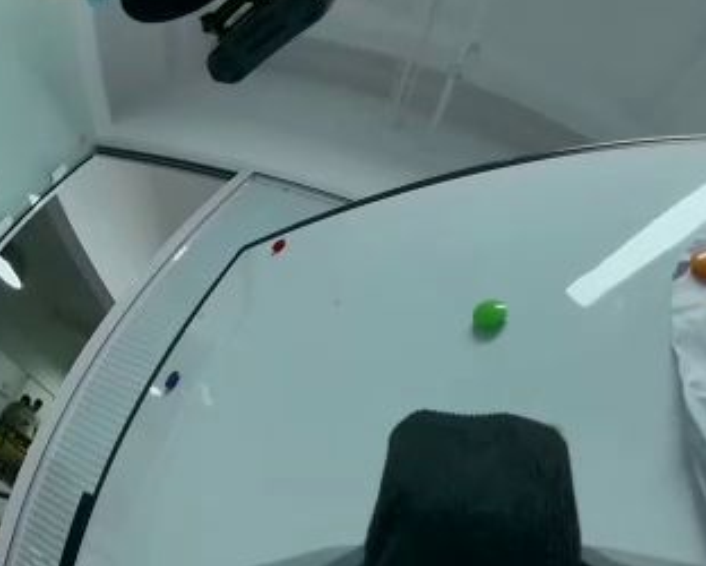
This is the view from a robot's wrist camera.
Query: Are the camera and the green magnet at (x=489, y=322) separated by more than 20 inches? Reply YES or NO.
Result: NO
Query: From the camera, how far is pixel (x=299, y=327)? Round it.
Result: 17 inches
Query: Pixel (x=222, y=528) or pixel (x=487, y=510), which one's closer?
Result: Pixel (x=487, y=510)
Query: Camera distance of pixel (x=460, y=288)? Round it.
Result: 12 inches
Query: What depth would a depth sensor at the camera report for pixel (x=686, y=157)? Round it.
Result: 12 inches
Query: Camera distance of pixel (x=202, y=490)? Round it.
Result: 13 inches
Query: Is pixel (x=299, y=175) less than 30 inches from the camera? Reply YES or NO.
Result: NO
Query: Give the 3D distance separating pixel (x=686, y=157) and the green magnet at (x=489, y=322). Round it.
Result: 14 inches
